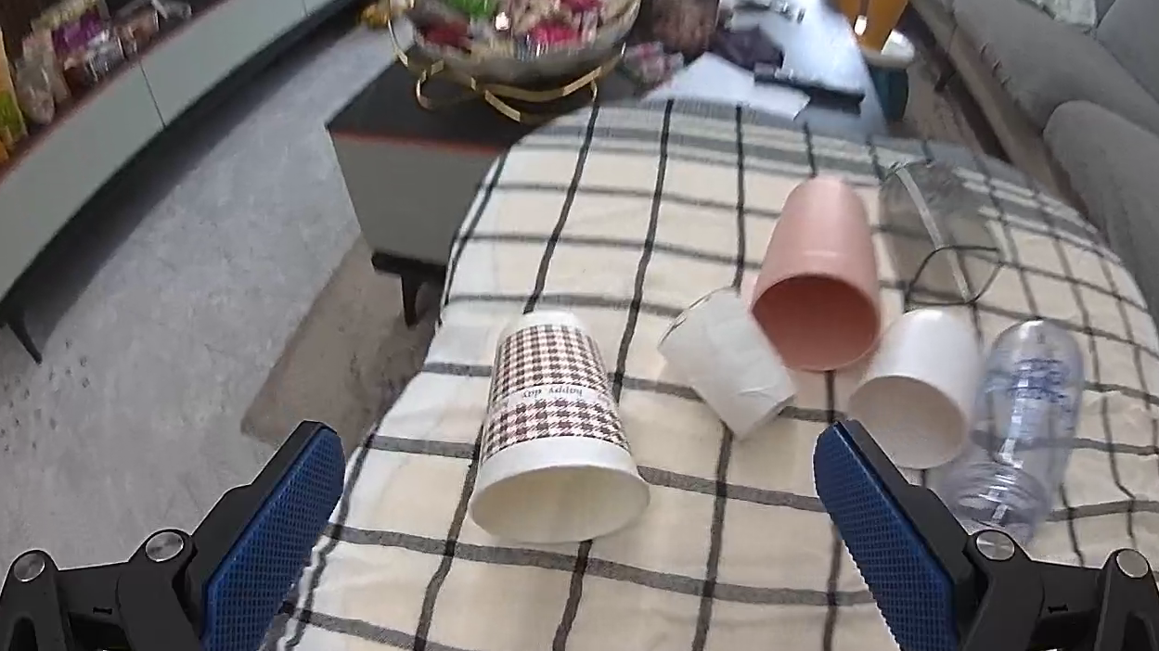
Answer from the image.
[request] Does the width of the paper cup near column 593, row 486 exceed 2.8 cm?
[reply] Yes.
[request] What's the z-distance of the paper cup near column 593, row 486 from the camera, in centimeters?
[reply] Approx. 23.2 cm.
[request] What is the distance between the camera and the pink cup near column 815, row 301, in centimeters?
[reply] Approx. 28.2 cm.
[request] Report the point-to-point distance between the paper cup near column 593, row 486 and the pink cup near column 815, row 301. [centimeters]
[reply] Approx. 14.9 cm.
